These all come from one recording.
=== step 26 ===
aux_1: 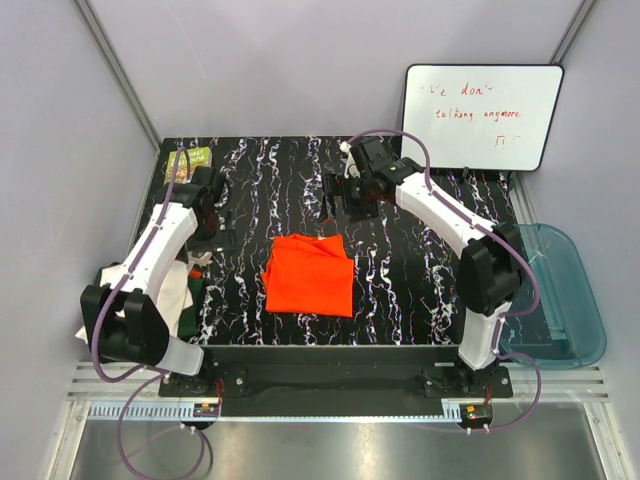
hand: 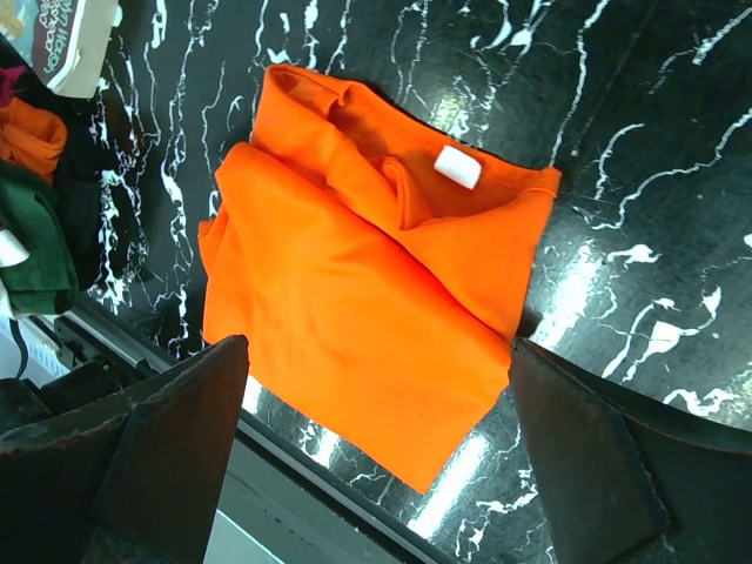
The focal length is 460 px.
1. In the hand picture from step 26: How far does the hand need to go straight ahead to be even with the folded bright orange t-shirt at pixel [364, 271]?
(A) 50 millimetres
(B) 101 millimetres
(B)
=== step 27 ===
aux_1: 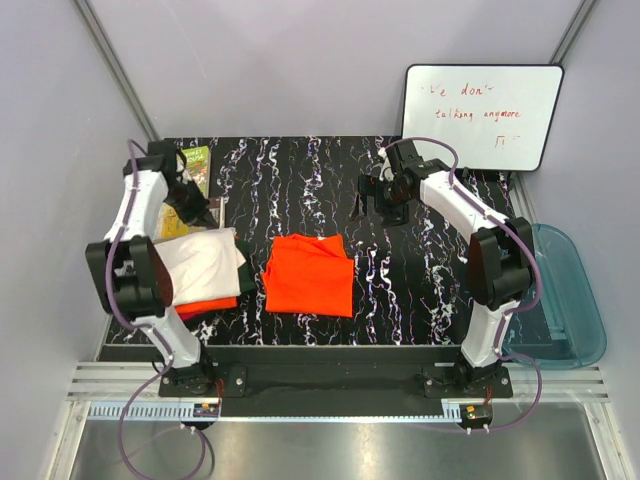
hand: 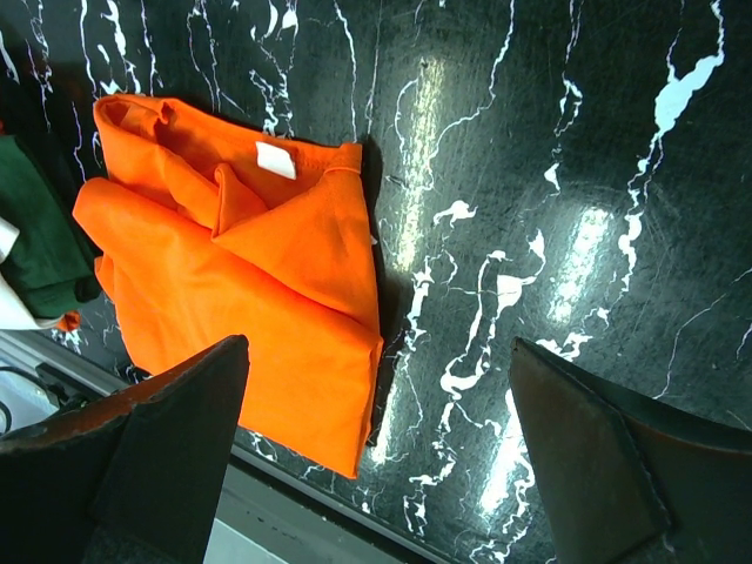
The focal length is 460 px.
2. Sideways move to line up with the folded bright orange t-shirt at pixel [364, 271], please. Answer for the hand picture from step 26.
7 millimetres to the left.
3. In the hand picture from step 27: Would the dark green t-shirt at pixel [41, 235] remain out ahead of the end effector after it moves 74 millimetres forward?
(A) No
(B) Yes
(B)
